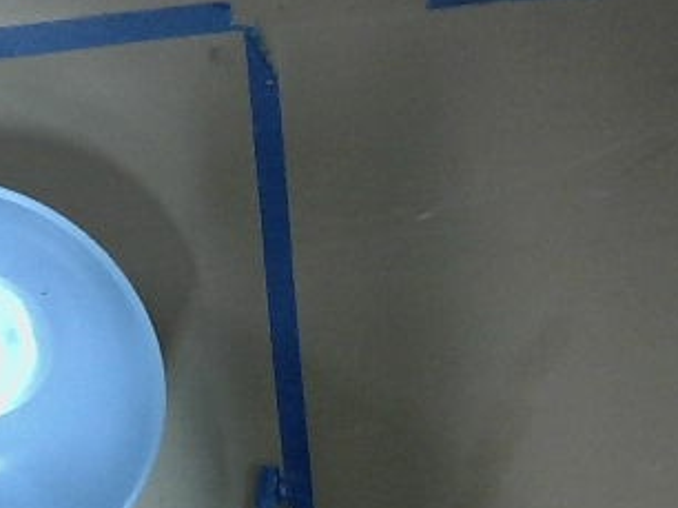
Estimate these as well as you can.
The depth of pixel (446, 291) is 370 millimeters.
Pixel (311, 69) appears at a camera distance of 346 millimeters.
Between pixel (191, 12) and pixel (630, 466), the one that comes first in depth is pixel (191, 12).
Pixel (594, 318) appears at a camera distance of 381 millimeters.
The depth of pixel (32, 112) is 335 millimeters.
